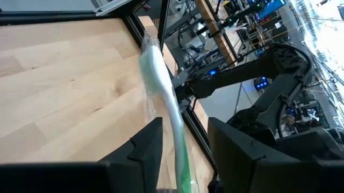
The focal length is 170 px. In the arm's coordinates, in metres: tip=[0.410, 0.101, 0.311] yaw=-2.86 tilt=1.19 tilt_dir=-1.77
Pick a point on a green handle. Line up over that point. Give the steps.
Green handle: pixel (181, 155)
Spot straight below the gripper: (28, 179)
Gap right in the image ≈ 0.004 m
Gap up in the image ≈ -0.016 m (measured in the arm's xy plane; from this camera angle, the point appears above the landing spot)
Image right, in the arm's axes = (cos(yaw), sin(yaw)) = (cos(-2.86), sin(-2.86)) = (-0.961, -0.278)
Image up, in the arm's axes = (-sin(yaw), cos(yaw)) = (0.278, -0.961)
Move = gap right × image right + gap up × image up = 0.004 × (-0.961, -0.278) + (-0.016) × (0.278, -0.961) = (-0.008, 0.014) m
New position = tip + move = (0.410, 0.101) + (-0.008, 0.014) = (0.402, 0.115) m
Distance to move = √((-0.008)² + 0.014²) = 0.016 m
Already lined up (within 0.02 m)? 0.016 < 0.02, so yes
